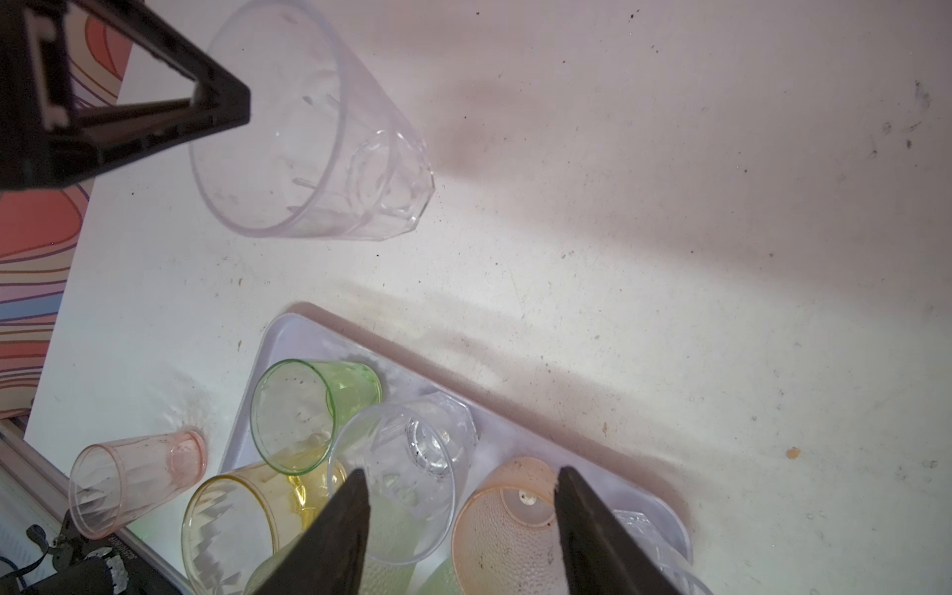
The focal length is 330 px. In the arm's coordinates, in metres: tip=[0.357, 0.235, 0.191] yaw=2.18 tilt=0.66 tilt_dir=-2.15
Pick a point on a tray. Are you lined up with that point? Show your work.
Tray: pixel (519, 430)
Going straight down, the gripper lands at: (524, 398)
Offset right in the picture: about -0.004 m
Offset up in the picture: about -0.022 m
Picture right, in the arm's axes = (cos(yaw), sin(yaw)) = (cos(2.18), sin(2.18)) = (-0.572, 0.820)
Picture up, in the arm's axes = (-sin(yaw), cos(yaw)) = (-0.820, -0.572)
Move = offset right * picture right + offset up * picture up = -0.004 * (-0.572, 0.820) + (-0.022) * (-0.820, -0.572) = (0.020, 0.009) m
New position = tip + move = (0.357, 0.235) + (0.020, 0.009) = (0.377, 0.244) m
Length of the move = sqrt(0.020^2 + 0.009^2) = 0.022 m
Lined up (within 0.02 m)? 0.022 >= 0.02, so no
